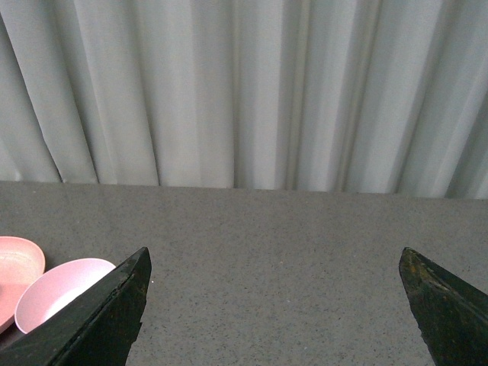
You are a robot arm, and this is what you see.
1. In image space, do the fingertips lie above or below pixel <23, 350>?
Above
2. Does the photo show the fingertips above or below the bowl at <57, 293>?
Above
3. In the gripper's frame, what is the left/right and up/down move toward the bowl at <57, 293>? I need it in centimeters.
Left 27 centimeters; down 27 centimeters
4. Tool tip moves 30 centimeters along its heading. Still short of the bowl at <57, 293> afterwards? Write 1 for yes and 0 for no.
0
